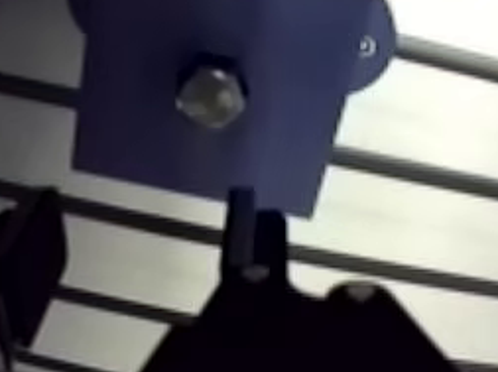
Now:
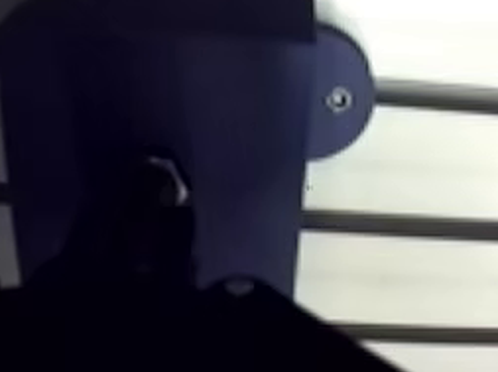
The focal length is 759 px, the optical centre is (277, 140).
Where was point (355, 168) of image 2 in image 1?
[361, 108]
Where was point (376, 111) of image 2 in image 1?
[393, 61]
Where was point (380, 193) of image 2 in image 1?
[379, 136]
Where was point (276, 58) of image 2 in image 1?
out of view
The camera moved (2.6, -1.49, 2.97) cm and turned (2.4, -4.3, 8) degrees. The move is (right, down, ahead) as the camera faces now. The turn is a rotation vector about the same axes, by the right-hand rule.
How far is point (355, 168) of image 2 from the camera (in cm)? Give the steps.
Same point in image 1: (361, 108)
Lens distortion: small
With the camera's turn undone = (361, 108) rotated by (-2.4, 4.3, -8) degrees = (416, 124)
Disparity in x = 416 − 355 = 61 px
Pixels from centre = 416 − 277 = 139 px
Depth = (focal length × move right − pixels from centre × move ahead) / disparity = (759 × 2.6 − 139 × 2.97) / 61 = (1973.4 − 412.83) / 61 = 1560.57 / 61 = 25.6 cm
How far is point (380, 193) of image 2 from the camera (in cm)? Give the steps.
Same point in image 1: (379, 136)
Lens distortion: small
With the camera's turn undone = (379, 136) rotated by (-2.4, 4.3, -8) degrees = (438, 150)
Disparity in x = 438 − 380 = 58 px
Pixels from centre = 438 − 277 = 161 px
Depth = (focal length × move right − pixels from centre × move ahead) / disparity = (759 × 2.6 − 161 × 2.97) / 58 = (1973.4 − 478.17) / 58 = 1495.23 / 58 = 25.8 cm
